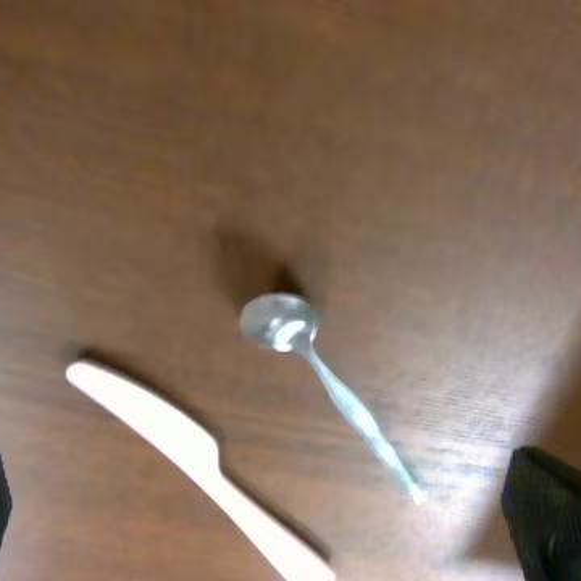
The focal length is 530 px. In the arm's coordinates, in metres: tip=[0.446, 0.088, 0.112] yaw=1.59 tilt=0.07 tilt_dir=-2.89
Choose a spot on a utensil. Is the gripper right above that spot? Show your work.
Utensil: pixel (146, 412)
Where the gripper would land: (264, 265)
Error right in the picture: about -0.051 m
Error up in the picture: about -0.070 m
Picture right, in the arm's axes = (cos(yaw), sin(yaw)) = (cos(1.59), sin(1.59)) = (-0.019, 1.000)
Picture up, in the arm's axes = (-sin(yaw), cos(yaw)) = (-1.000, -0.019)
Move = error right * picture right + error up * picture up = -0.051 * (-0.019, 1.000) + (-0.070) * (-1.000, -0.019) = (0.071, -0.050) m
Goal = tip + move = (0.446, 0.088) + (0.071, -0.050) = (0.517, 0.038) m
Distance to move = sqrt(0.071^2 + (-0.050)^2) = 0.087 m
Lined up (within 0.02 m)? 0.087 >= 0.02, so no
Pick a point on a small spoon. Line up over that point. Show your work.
Small spoon: pixel (278, 315)
Where the gripper would land: (264, 265)
Error right in the picture: about 0.006 m
Error up in the picture: about -0.021 m
Picture right, in the arm's axes = (cos(yaw), sin(yaw)) = (cos(1.59), sin(1.59)) = (-0.019, 1.000)
Picture up, in the arm's axes = (-sin(yaw), cos(yaw)) = (-1.000, -0.019)
Move = error right * picture right + error up * picture up = 0.006 * (-0.019, 1.000) + (-0.021) * (-1.000, -0.019) = (0.021, 0.006) m
Goal = tip + move = (0.446, 0.088) + (0.021, 0.006) = (0.467, 0.094) m
Distance to move = sqrt(0.021^2 + 0.006^2) = 0.022 m
Lined up before the move (within 0.02 m)? 0.022 >= 0.02, so no
